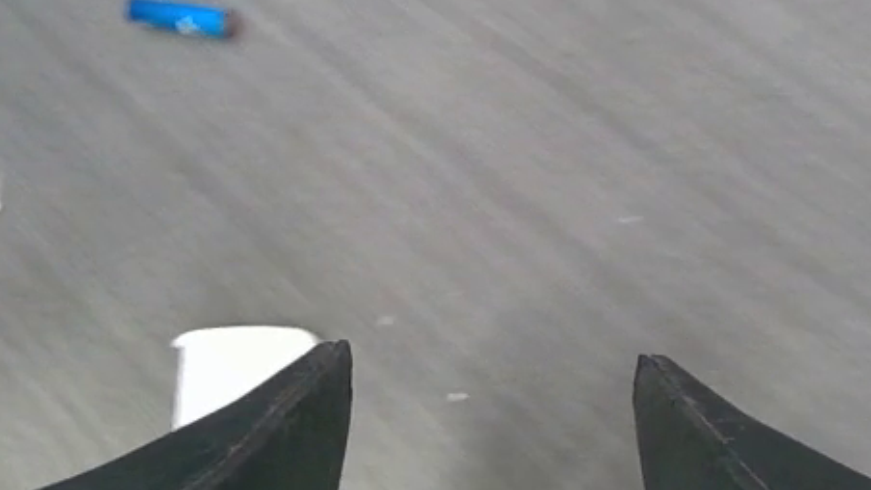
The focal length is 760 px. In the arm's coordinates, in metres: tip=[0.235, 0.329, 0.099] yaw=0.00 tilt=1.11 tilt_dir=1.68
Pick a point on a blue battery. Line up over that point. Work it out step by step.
Blue battery: at (185, 18)
Spot straight below the gripper: (554, 397)
Error right in the picture ≈ -0.130 m
Error up in the picture ≈ 0.135 m
Picture right, in the arm's axes = (cos(yaw), sin(yaw)) = (cos(0.00), sin(0.00)) = (1.000, 0.000)
Picture up, in the arm's axes = (-sin(yaw), cos(yaw)) = (0.000, 1.000)
Move = error right * picture right + error up * picture up = -0.130 * (1.000, 0.000) + 0.135 * (0.000, 1.000) = (-0.130, 0.135) m
Goal = tip + move = (0.235, 0.329) + (-0.130, 0.135) = (0.105, 0.464) m
Distance to move = sqrt((-0.130)^2 + 0.135^2) = 0.187 m
Lined up before the move (within 0.02 m)? 0.187 >= 0.02, so no
